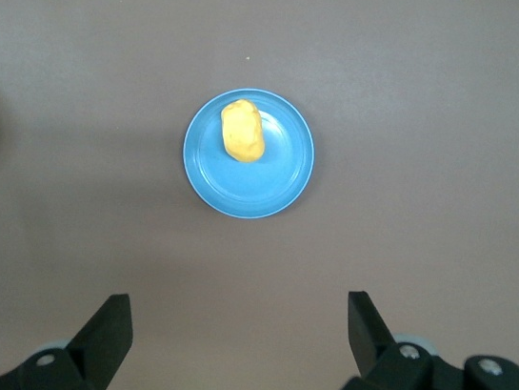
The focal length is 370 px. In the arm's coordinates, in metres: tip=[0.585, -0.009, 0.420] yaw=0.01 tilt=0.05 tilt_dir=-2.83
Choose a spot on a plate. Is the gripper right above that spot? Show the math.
Plate: at (280, 172)
Going straight down, the gripper lands at: (267, 168)
Gap right in the picture ≈ 0.019 m
Gap up in the picture ≈ -0.006 m
Picture right, in the arm's axes = (cos(yaw), sin(yaw)) = (cos(0.01), sin(0.01)) = (1.000, 0.010)
Picture up, in the arm's axes = (-sin(yaw), cos(yaw)) = (-0.010, 1.000)
Move = gap right · picture right + gap up · picture up = 0.019 · (1.000, 0.010) + (-0.006) · (-0.010, 1.000) = (0.019, -0.006) m
Goal = tip + move = (0.585, -0.009) + (0.019, -0.006) = (0.604, -0.015) m
Distance to move = √(0.019² + (-0.006)²) = 0.01992 m
Lined up (within 0.02 m)? 0.01992 < 0.02, so yes
